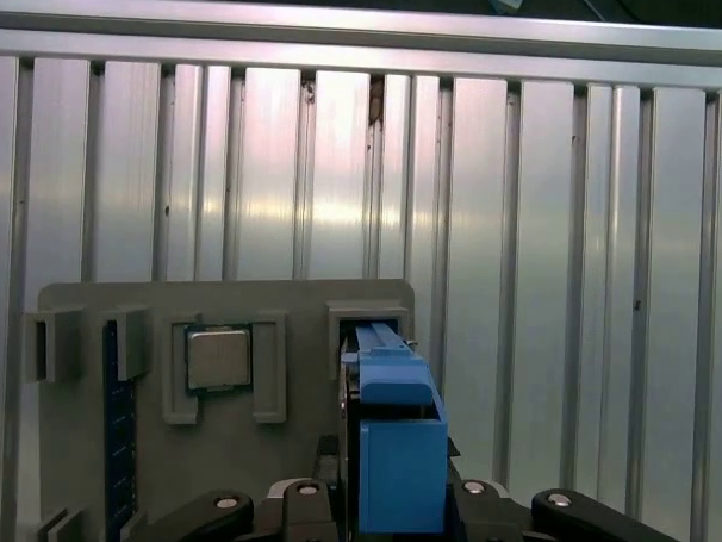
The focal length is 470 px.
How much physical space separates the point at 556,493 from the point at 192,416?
0.19 meters

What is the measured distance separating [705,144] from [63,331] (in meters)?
0.38

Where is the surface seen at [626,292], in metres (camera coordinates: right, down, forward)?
(0.156, 0.013, 0.280)

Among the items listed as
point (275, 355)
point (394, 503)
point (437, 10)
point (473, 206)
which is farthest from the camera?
point (437, 10)

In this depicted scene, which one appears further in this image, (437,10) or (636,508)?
(437,10)

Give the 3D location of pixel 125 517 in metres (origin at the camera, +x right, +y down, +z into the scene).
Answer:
(-0.124, 0.130, 0.244)

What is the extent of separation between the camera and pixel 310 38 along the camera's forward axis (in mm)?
272

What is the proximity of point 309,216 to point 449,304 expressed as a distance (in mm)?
95

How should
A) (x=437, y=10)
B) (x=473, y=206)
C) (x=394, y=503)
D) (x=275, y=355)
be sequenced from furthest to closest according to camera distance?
(x=437, y=10) > (x=473, y=206) > (x=275, y=355) > (x=394, y=503)

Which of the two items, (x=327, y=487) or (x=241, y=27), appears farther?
(x=241, y=27)

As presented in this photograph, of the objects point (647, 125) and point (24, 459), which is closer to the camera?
point (24, 459)

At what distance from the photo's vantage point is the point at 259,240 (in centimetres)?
26.8

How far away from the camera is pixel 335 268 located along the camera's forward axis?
270 millimetres

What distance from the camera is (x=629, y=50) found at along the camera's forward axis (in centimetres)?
28.1

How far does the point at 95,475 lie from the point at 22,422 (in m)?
0.05

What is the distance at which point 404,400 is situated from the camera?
0.12 metres

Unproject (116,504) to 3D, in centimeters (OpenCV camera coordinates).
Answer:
(-12.6, 12.0, 23.7)

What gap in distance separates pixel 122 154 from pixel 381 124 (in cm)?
15.0

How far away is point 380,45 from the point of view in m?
0.28

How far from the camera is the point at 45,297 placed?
0.826 feet

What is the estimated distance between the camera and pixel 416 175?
274 mm

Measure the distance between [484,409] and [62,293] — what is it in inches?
9.66

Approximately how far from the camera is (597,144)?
280mm
